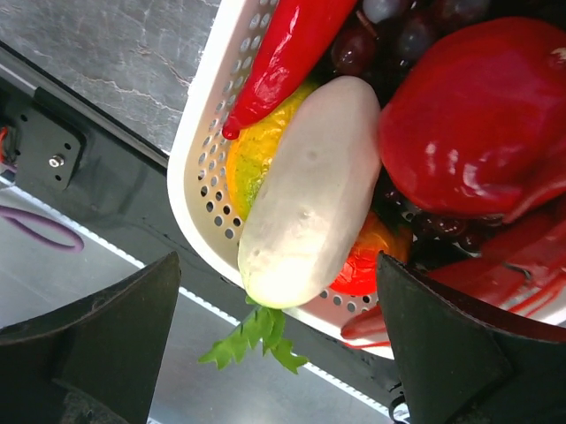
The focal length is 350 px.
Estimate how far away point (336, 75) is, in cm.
17.1
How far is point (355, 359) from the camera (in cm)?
38.9
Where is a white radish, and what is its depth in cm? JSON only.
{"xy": [305, 190], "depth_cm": 15.6}
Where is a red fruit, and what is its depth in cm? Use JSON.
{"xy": [473, 110], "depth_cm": 11.2}
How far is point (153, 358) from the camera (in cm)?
11.6
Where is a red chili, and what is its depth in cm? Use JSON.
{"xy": [281, 56], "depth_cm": 15.0}
